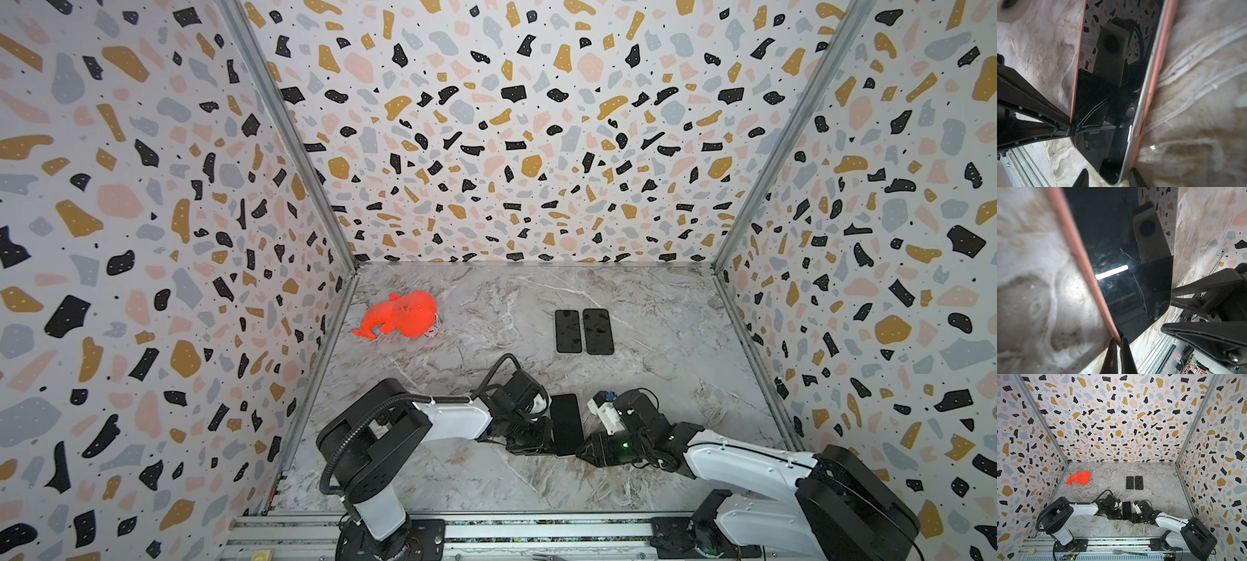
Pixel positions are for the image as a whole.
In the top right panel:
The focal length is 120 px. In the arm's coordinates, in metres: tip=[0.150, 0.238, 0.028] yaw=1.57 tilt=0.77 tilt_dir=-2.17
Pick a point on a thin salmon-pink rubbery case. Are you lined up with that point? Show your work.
Thin salmon-pink rubbery case: at (1153, 83)
Where the gripper would land, going straight down: (1112, 171)
Error right in the picture ≈ 0.031 m
Error up in the picture ≈ 0.065 m
Picture right, in the arm's axes = (cos(yaw), sin(yaw)) = (cos(1.57), sin(1.57)) = (0.001, 1.000)
Picture up, in the arm's axes = (-sin(yaw), cos(yaw)) = (-1.000, 0.001)
Move = error right * picture right + error up * picture up = 0.031 * (0.001, 1.000) + 0.065 * (-1.000, 0.001) = (-0.065, 0.031) m
Target = tip + move = (0.150, 0.238) + (-0.065, 0.031) = (0.085, 0.269) m
Distance to move = sqrt((-0.065)^2 + 0.031^2) = 0.072 m
Lined up (within 0.02 m)? 0.072 >= 0.02, so no
